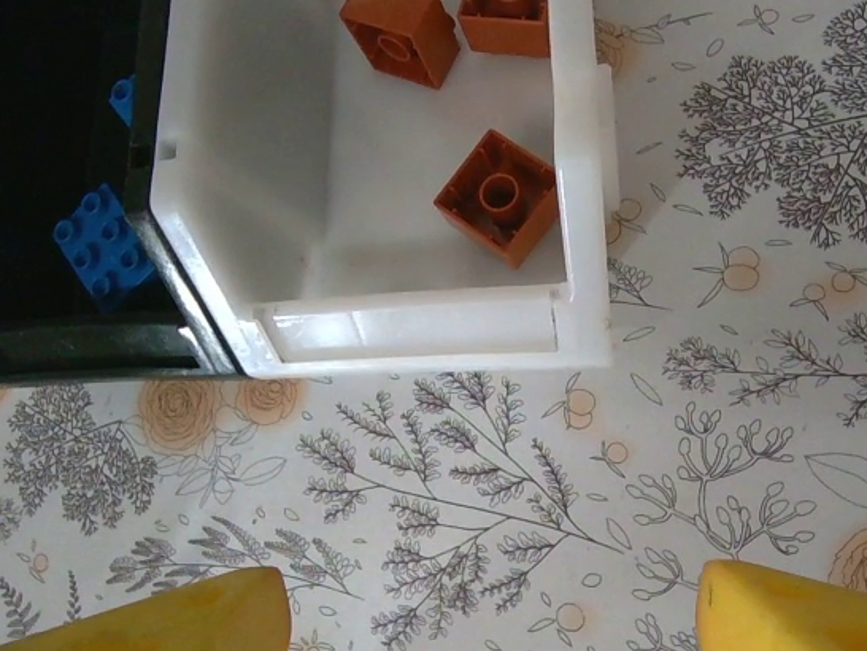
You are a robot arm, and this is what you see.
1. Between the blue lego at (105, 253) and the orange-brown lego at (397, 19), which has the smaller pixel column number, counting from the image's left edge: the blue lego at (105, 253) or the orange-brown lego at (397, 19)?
The blue lego.
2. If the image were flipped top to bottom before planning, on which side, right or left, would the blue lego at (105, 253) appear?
Left.
